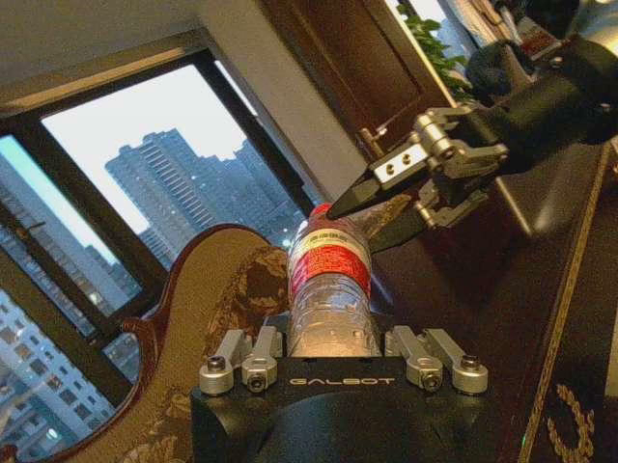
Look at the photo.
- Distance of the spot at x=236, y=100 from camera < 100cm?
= Nope
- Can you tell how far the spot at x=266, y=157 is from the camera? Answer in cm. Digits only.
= 275
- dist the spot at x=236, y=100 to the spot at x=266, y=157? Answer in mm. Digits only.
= 448
